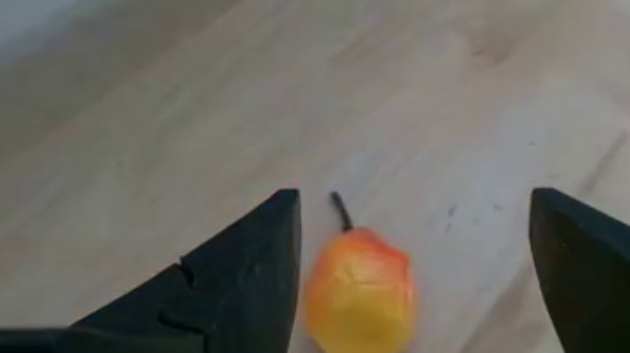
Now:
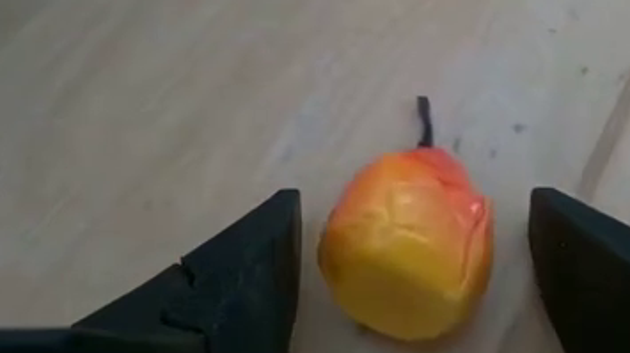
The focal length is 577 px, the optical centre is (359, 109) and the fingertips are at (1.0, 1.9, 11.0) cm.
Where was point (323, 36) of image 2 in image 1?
[369, 115]
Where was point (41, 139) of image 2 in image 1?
[150, 153]
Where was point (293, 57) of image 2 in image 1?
[345, 126]
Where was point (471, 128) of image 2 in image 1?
[464, 201]
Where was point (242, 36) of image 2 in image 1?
[309, 104]
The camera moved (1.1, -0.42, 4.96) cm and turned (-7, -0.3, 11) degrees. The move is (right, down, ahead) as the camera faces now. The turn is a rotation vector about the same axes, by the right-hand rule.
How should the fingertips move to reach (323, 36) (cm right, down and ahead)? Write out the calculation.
Match in image 1: (369, 115)
Lens distortion: small
Corrected for the turn = (369, 115) rotated by (7, 0.3, -11) degrees = (366, 42)
Disparity in x = 366 - 323 = 43 px
Pixels from centre = 366 - 359 = 7 px
Depth = (focal length · move right - pixels from centre · move ahead) / disparity = (577 · 1.1 - 7 · 4.96) / 43 = (634.7 - 34.72) / 43 = 599.98 / 43 = 14.0 cm
Right of the camera = (x - centre x) · depth / focal length = (323 - 359) · 14.0 / 577 = -0.9 cm
Down from the camera = (y - centre y) · depth / focal length = (36 - 109) · 14.0 / 577 = -1.8 cm
Offset = (right, down, depth) - fingertips = (-0.9, -1.8, 14.0) - (1.0, 1.9, 11.0) = (-1.9, -3.7, 3.0) cm
Is that point where the fingertips would close? no
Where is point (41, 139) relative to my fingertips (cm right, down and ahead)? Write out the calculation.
Match in image 1: (150, 153)
Lens distortion: small
Corrected for the turn = (150, 153) rotated by (7, 0.3, -11) degrees = (160, 121)
Disparity in x = 160 - 41 = 119 px
Pixels from centre = 160 - 359 = -199 px
Depth = (focal length · move right - pixels from centre · move ahead) / disparity = (577 · 1.1 - (-199) · 4.96) / 119 = (634.7 - (-987.04)) / 119 = 1621.74 / 119 = 13.6 cm
Right of the camera = (x - centre x) · depth / focal length = (41 - 359) · 13.6 / 577 = -7.5 cm
Down from the camera = (y - centre y) · depth / focal length = (139 - 109) · 13.6 / 577 = 0.7 cm
Offset = (right, down, depth) - fingertips = (-7.5, 0.7, 13.6) - (1.0, 1.9, 11.0) = (-8.5, -1.2, 2.6) cm
Is that point where the fingertips would close? no
